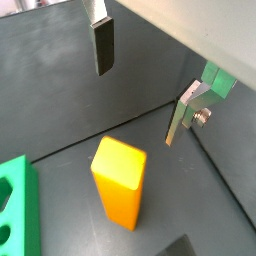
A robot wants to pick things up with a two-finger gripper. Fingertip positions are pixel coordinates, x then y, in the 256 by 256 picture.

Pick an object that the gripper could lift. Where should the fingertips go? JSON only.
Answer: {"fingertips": [[113, 224], [122, 139]]}

